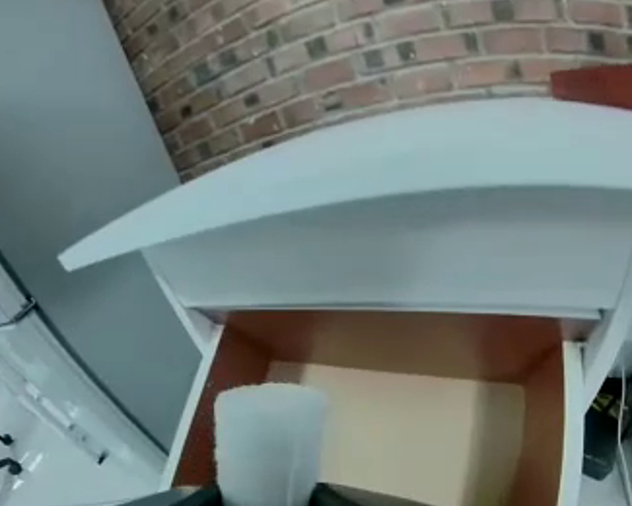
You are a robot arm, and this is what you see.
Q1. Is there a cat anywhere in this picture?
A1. No, there is no cat in view.

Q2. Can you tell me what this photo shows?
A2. A pale, fuzzy-looking object is held at the gripper over an open drawer in a white piece of furniture, with bricks behind it.

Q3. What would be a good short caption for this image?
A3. Gripper above an open drawer

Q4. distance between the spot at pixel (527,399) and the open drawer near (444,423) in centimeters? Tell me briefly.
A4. About 8 centimetres.

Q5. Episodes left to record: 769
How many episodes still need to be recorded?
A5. 769 episodes

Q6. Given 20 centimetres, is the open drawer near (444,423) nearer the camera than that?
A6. no

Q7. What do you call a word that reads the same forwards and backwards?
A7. A palindrome

